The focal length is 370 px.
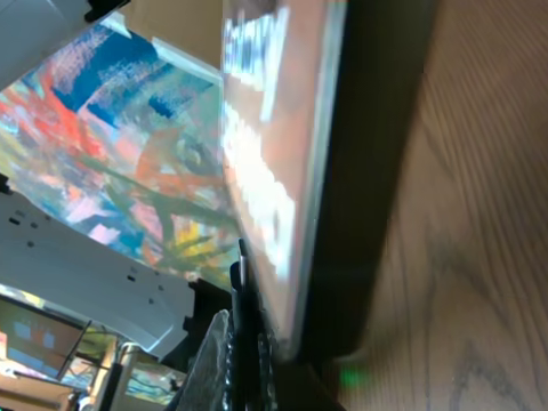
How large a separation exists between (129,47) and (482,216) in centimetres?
73.7

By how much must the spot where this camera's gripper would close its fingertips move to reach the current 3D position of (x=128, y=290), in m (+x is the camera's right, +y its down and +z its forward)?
(-0.113, 0.037, 0.207)

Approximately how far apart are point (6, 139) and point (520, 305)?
1.170 m

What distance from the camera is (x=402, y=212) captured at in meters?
0.398

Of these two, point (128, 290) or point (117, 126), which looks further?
point (117, 126)

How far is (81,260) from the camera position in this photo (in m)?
0.286

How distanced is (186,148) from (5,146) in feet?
1.764

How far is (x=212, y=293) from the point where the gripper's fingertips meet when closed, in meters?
0.272

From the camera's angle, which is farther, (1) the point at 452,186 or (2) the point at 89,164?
(2) the point at 89,164

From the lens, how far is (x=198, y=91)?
0.822 meters

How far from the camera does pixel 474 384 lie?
0.266 metres

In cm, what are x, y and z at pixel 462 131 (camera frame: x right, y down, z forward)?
(17.7, -7.0, 36.8)

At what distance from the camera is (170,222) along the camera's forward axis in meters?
1.167

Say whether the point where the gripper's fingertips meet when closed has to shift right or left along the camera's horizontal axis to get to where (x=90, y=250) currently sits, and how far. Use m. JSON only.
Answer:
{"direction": "left", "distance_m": 0.143}

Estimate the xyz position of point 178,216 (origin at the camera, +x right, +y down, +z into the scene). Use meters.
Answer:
(-0.302, 0.034, 1.146)

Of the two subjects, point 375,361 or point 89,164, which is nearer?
point 375,361

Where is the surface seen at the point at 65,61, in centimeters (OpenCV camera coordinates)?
(-46.8, -32.5, 78.4)

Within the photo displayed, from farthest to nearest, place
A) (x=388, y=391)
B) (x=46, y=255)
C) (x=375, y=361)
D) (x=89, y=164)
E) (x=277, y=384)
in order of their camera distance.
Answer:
1. (x=89, y=164)
2. (x=375, y=361)
3. (x=388, y=391)
4. (x=46, y=255)
5. (x=277, y=384)

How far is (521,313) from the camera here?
0.849 feet

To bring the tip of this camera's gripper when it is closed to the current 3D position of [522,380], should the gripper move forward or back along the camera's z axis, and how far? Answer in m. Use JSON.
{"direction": "forward", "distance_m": 0.148}

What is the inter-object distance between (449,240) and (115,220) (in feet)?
3.547

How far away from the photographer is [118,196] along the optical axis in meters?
1.094

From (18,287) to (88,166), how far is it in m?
0.831

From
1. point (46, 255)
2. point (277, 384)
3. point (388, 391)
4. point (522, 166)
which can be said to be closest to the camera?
point (277, 384)

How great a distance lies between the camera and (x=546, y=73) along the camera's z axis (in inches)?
12.41

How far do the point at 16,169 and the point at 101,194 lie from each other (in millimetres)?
259

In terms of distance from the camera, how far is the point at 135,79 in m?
0.807
